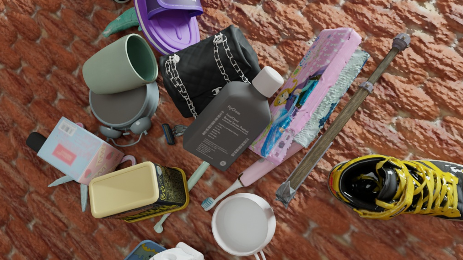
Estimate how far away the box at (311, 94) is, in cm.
65.1
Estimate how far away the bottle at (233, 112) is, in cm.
63.6
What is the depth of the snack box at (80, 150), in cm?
71.6
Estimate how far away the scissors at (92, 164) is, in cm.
76.6
